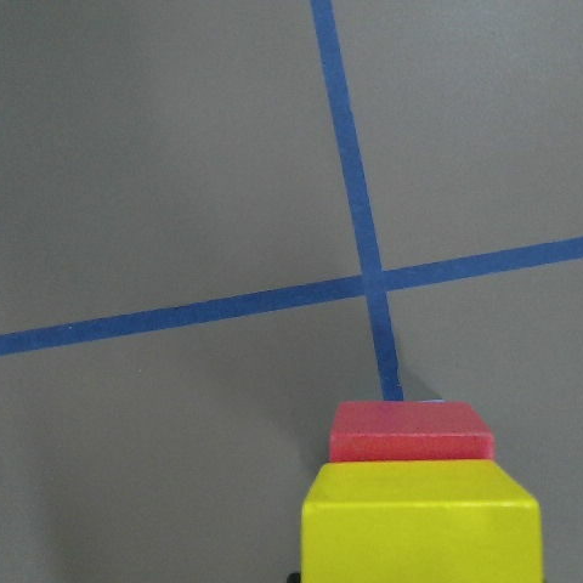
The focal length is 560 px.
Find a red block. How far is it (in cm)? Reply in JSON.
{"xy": [372, 430], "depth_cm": 19.1}
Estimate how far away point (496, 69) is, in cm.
26.9
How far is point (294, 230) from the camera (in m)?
0.27
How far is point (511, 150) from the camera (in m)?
0.27
